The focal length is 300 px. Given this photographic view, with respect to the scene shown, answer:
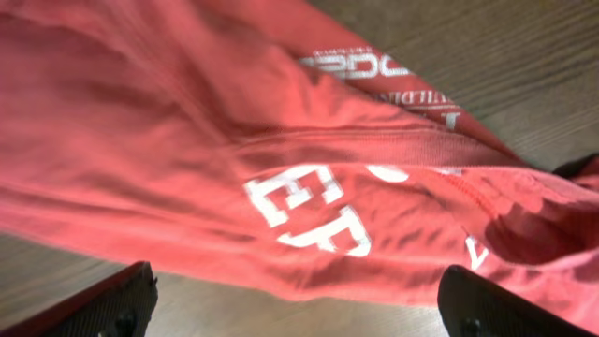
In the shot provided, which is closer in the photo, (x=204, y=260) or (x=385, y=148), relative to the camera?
(x=385, y=148)

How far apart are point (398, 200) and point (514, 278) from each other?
0.337 feet

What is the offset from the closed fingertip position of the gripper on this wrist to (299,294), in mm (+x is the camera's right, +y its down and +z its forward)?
(2, 58, 127)

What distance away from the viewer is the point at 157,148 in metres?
0.20

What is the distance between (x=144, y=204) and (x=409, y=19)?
209 mm

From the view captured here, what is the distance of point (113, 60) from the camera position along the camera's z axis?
19.4cm

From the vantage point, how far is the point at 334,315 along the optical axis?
225 millimetres

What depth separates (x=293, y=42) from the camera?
19.0cm

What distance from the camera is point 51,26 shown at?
0.628 ft

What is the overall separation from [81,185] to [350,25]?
20.5 centimetres

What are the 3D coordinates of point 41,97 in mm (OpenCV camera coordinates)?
(-168, -46, 197)

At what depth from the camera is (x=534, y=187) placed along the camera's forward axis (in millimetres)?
197

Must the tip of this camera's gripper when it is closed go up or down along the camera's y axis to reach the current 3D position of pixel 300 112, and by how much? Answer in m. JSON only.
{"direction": "up", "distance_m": 0.070}

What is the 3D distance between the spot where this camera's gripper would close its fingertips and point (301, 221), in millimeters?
112

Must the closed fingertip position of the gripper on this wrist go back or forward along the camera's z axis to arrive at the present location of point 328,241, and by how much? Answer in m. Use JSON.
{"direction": "forward", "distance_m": 0.115}

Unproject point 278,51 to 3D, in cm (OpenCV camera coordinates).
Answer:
(-1.1, -7.2, 18.8)

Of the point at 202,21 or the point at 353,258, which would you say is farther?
the point at 353,258

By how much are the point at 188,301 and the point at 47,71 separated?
184mm

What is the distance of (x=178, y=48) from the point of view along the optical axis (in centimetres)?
19.0

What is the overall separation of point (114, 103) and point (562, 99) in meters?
0.29

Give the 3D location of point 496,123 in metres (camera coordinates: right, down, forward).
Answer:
(0.130, -0.029, 0.196)

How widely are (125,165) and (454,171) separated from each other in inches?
8.52

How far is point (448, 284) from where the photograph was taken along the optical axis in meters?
0.09

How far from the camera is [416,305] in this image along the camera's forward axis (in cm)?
22.2

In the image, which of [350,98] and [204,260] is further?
[204,260]
